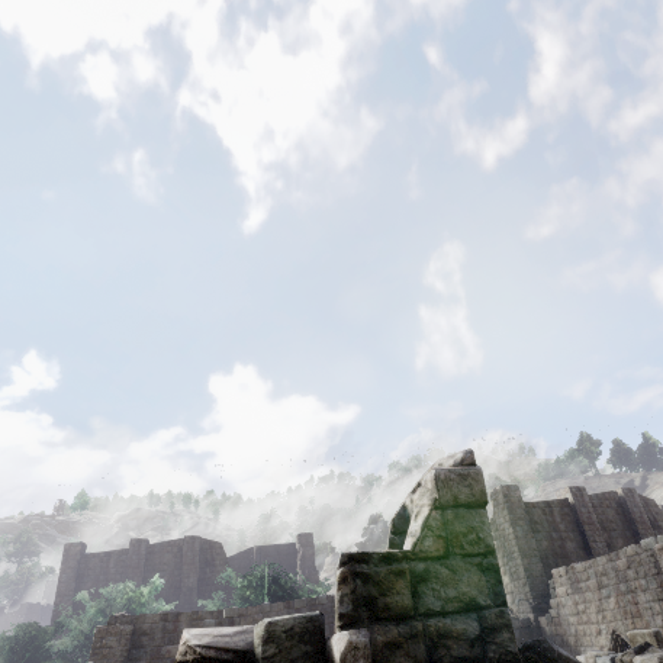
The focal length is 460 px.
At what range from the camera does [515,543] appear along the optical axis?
23868 millimetres

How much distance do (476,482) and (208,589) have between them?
4221 cm

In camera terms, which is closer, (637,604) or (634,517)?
(637,604)

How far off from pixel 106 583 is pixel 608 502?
38750 mm

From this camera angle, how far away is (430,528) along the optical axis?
3.38 meters

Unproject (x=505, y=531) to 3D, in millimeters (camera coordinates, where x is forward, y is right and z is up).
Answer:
(24794, 10022, -11718)

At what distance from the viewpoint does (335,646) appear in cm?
278

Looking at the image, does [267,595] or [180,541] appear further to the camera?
[180,541]

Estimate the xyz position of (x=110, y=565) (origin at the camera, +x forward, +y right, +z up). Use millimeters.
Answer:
(39271, -17909, -19822)

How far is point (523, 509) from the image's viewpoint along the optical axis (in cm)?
2511

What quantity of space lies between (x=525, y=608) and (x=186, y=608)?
27787mm

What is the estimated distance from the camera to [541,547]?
24.4m

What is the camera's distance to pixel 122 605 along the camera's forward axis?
30.8 m

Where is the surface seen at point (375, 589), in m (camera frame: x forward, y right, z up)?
(3.03, 0.31, -1.80)

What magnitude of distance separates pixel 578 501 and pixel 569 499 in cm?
50

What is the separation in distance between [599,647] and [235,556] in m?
38.9

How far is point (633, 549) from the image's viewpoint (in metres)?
16.7

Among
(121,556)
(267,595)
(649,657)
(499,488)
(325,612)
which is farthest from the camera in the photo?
(121,556)

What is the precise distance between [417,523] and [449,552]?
0.31 metres

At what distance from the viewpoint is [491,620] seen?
3.08m

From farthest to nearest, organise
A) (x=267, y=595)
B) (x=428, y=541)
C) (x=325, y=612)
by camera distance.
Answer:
1. (x=267, y=595)
2. (x=325, y=612)
3. (x=428, y=541)

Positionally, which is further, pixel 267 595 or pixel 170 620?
pixel 267 595

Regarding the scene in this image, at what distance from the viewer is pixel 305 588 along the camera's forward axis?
106ft
